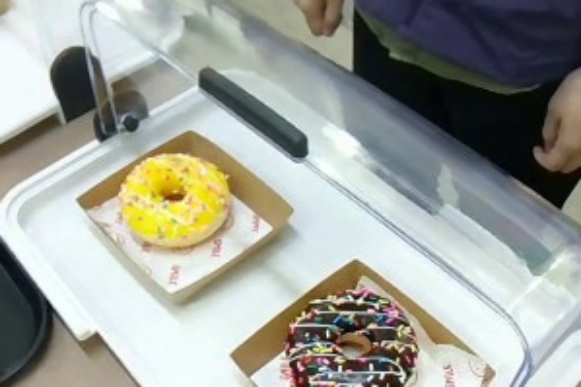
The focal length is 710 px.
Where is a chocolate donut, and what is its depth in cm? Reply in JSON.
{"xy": [342, 378], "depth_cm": 46.0}
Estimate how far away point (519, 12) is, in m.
0.528
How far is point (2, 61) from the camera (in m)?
0.785
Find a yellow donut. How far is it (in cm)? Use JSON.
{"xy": [175, 197], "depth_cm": 58.1}
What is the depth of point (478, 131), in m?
0.693
